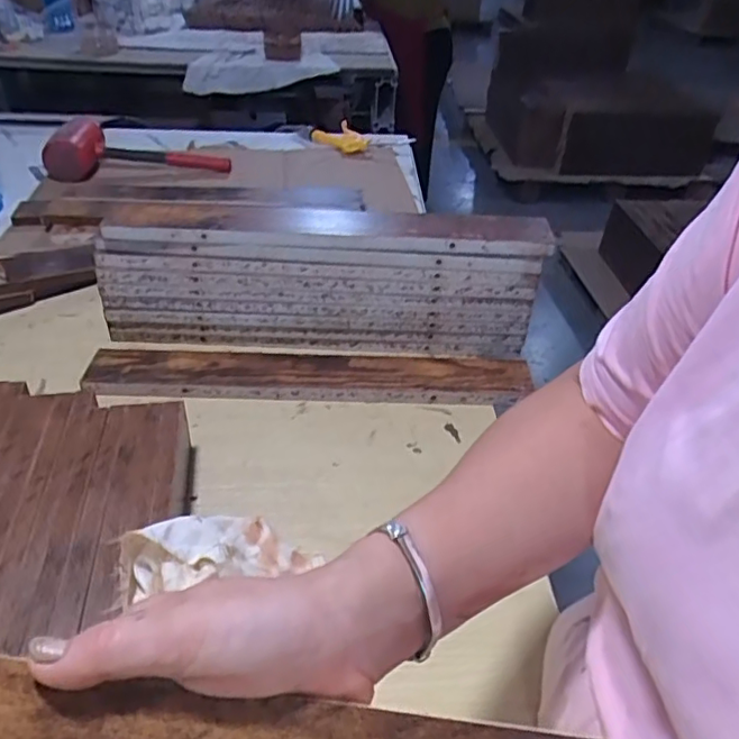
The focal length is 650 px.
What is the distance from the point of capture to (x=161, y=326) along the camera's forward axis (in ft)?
2.404

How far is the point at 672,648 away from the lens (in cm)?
23.4

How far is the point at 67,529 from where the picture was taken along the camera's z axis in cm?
46.3

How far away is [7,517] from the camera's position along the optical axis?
1.548 feet

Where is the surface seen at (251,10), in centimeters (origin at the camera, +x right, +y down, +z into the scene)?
(-41.2, -124.9, 226.2)

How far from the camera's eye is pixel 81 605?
0.420m

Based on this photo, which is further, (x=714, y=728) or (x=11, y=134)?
(x=11, y=134)

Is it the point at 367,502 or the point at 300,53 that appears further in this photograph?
the point at 300,53

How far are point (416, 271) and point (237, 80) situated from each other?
1441 mm

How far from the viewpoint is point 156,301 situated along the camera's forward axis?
713 mm

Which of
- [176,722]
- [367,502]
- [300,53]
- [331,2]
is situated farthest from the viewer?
[331,2]

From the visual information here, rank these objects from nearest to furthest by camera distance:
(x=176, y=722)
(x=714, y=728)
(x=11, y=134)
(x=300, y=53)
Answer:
(x=714, y=728) < (x=176, y=722) < (x=11, y=134) < (x=300, y=53)

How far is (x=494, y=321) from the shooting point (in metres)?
0.719

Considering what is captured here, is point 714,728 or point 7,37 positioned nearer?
point 714,728

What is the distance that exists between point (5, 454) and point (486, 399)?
1.450 feet

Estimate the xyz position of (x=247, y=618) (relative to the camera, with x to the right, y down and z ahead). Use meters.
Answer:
(-0.044, 0.090, 0.235)

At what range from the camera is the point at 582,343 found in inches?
98.47

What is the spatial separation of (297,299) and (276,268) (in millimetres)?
41

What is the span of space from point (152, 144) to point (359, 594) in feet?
4.496

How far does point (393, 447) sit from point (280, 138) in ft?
3.092

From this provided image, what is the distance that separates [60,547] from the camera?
0.450 meters

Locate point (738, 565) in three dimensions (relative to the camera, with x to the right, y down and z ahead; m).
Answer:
(0.124, 0.066, 0.218)

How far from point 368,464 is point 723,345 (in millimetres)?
397
